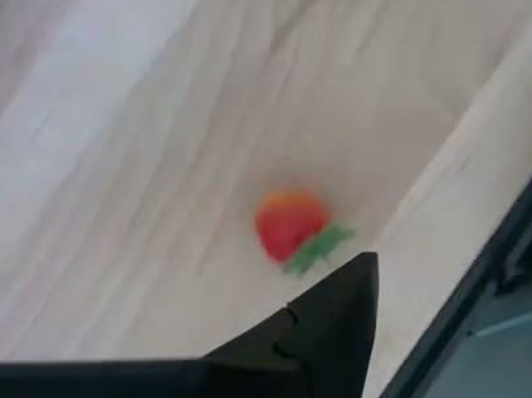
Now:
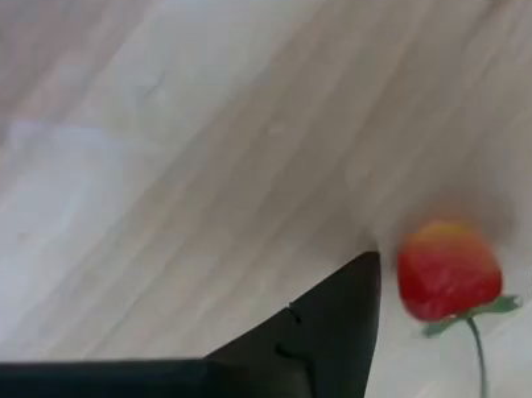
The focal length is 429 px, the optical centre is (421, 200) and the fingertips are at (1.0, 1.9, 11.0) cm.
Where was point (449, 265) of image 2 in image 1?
[292, 220]
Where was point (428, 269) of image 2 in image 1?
[278, 225]
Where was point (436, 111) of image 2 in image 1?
[253, 120]
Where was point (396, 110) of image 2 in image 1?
[224, 123]
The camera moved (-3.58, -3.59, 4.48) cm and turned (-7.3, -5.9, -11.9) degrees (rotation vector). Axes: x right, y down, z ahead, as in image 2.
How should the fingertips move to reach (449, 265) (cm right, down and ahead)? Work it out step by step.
Match in image 1: (292, 220)
Lens distortion: small
With the camera's turn undone = (292, 220) rotated by (7.3, 5.9, 11.9) degrees = (342, 144)
Parallax in y = 144 − 265 = -121 px
Pixels from centre = 144 − 200 = -56 px
Depth = (focal length × move down − pixels from centre × move ahead) / parallax = (429 × (-3.59) − (-56) × 4.48) / (-121) = (-1540.11 − (-250.88)) / (-121) = -1289.23 / (-121) = 10.7 cm
Right of the camera = (x − centre x) × depth / focal length = (449 − 421) × 10.7 / 429 = 0.7 cm
Down from the camera = (y − centre y) × depth / focal length = (265 − 200) × 10.7 / 429 = 1.6 cm
Offset = (right, down, depth) − fingertips = (0.7, 1.6, 10.7) − (1.0, 1.9, 11.0) = (-0.3, -0.3, -0.3) cm
Would the fingertips close on that exact spot? yes
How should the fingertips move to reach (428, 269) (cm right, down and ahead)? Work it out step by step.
Match in image 1: (278, 225)
Lens distortion: small
With the camera's turn undone = (278, 225) rotated by (7.3, 5.9, 11.9) degrees = (328, 146)
Parallax in y = 146 − 269 = -123 px
Pixels from centre = 146 − 200 = -54 px
Depth = (focal length × move down − pixels from centre × move ahead) / parallax = (429 × (-3.59) − (-54) × 4.48) / (-123) = (-1540.11 − (-241.92)) / (-123) = -1298.19 / (-123) = 10.6 cm
Right of the camera = (x − centre x) × depth / focal length = (428 − 421) × 10.6 / 429 = 0.2 cm
Down from the camera = (y − centre y) × depth / focal length = (269 − 200) × 10.6 / 429 = 1.7 cm
Offset = (right, down, depth) − fingertips = (0.2, 1.7, 10.6) − (1.0, 1.9, 11.0) = (-0.8, -0.2, -0.4) cm
Would the fingertips close on that exact spot? yes
